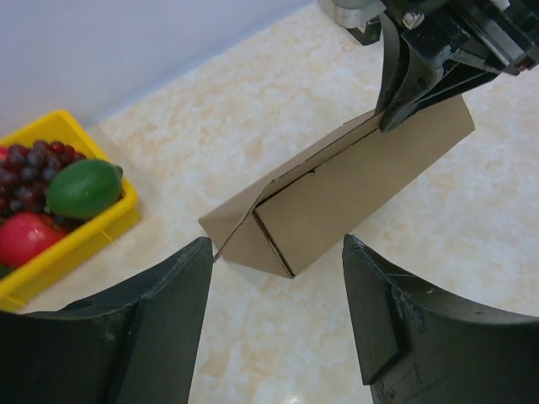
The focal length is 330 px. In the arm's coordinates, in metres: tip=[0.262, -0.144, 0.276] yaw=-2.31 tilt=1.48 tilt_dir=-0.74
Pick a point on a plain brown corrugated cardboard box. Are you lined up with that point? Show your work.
Plain brown corrugated cardboard box: pixel (278, 226)
Where the gripper would land, going straight down: (295, 355)
Offset right in the picture: about -0.004 m
Offset up in the picture: about 0.052 m
Picture right, in the arm's axes = (cos(yaw), sin(yaw)) = (cos(-2.31), sin(-2.31)) = (-0.674, -0.739)
Picture up, in the arm's axes = (-sin(yaw), cos(yaw)) = (0.739, -0.674)
Move = offset right * picture right + offset up * picture up = -0.004 * (-0.674, -0.739) + 0.052 * (0.739, -0.674) = (0.041, -0.032) m
Target = tip + move = (0.262, -0.144) + (0.041, -0.032) = (0.303, -0.176) m
Length of the move = sqrt(0.041^2 + (-0.032)^2) = 0.052 m
Lined up (within 0.02 m)? 0.052 >= 0.02, so no
